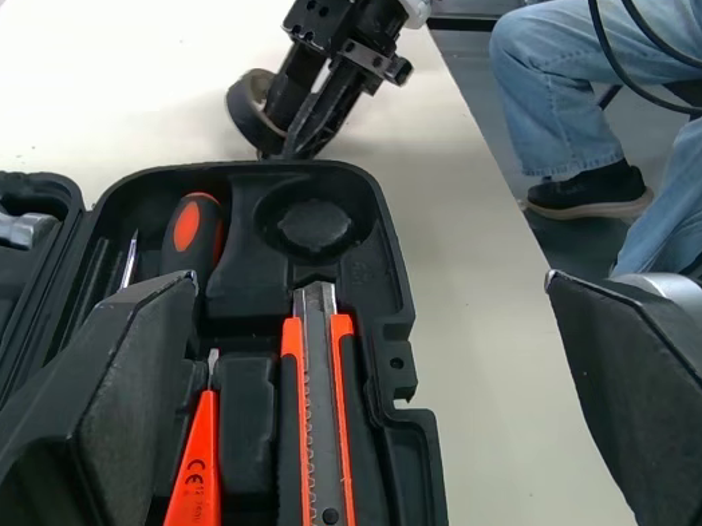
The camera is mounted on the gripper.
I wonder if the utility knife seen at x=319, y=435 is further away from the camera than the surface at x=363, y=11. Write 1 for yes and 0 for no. 0
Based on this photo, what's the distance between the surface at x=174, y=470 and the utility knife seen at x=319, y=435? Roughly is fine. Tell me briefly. Roughly 5 centimetres in a straight line.
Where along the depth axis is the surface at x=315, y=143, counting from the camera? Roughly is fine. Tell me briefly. Around 30 centimetres.
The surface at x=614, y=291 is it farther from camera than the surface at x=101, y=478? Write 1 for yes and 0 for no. 1
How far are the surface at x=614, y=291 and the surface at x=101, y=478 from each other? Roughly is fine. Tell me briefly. Looks like 8 centimetres.
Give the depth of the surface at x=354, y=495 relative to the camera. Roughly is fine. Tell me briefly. Around 17 centimetres.
